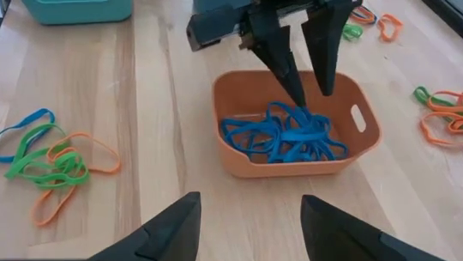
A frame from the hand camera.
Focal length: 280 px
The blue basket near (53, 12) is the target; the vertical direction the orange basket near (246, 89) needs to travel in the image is up.
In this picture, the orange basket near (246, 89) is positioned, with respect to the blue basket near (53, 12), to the right.
